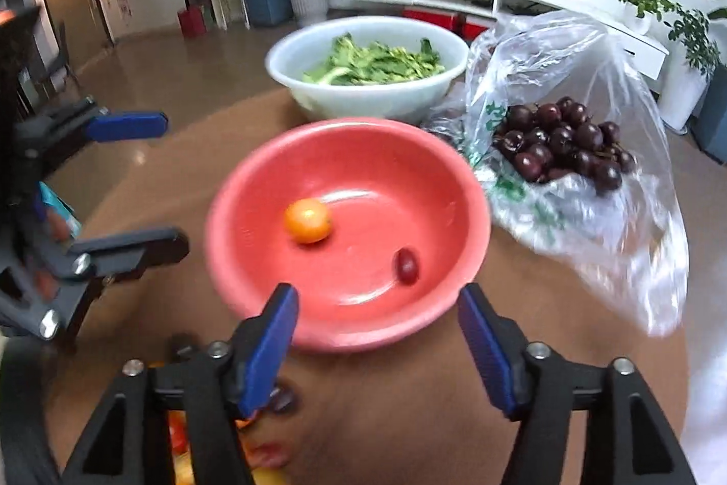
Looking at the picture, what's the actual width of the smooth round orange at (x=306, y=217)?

About 3.6 cm.

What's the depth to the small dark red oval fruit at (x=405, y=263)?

About 22.5 cm.

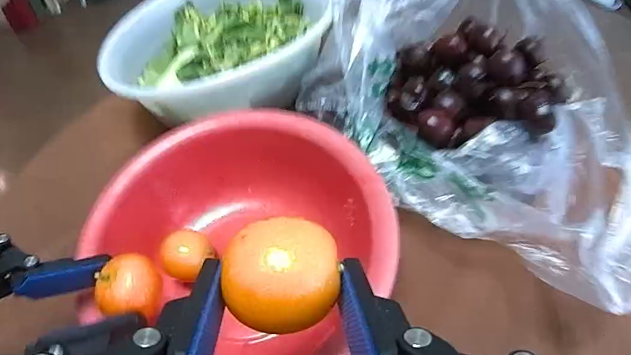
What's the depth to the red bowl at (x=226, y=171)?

About 27.3 cm.

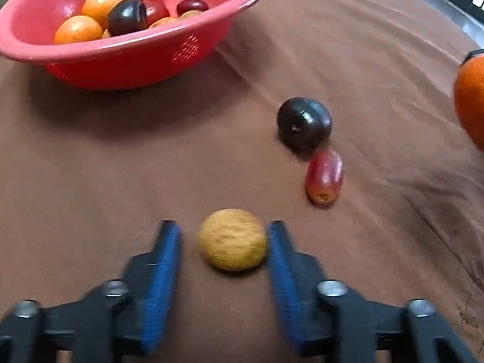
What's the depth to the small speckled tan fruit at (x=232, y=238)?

About 11.1 cm.

